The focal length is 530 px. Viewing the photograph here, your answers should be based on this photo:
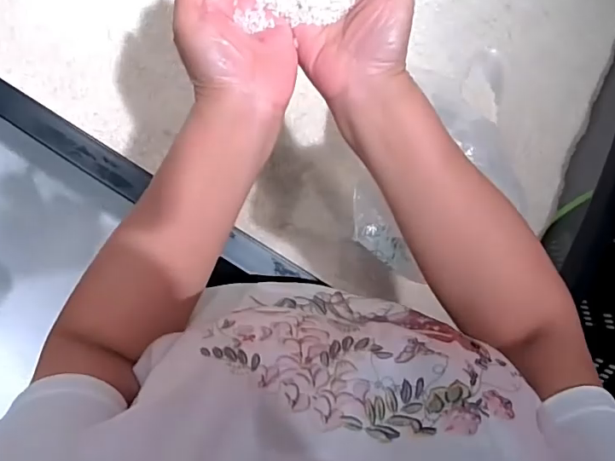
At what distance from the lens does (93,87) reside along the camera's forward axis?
0.495 meters

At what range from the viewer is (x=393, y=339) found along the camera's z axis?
276 millimetres

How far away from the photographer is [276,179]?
0.566m

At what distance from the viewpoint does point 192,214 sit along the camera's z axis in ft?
1.017

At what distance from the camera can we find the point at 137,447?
0.637 ft

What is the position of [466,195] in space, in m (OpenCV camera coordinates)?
(0.098, -0.020, 0.312)

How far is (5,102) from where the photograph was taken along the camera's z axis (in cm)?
40.1

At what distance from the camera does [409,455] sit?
8.51 inches

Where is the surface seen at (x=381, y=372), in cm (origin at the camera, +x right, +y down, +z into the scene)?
(3.8, 7.1, 25.7)

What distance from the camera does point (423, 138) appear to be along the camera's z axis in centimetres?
31.5

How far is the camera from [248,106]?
0.296m

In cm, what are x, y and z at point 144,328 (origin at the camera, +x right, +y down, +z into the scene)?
(-10.2, 6.4, 31.9)

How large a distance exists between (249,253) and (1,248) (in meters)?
0.973
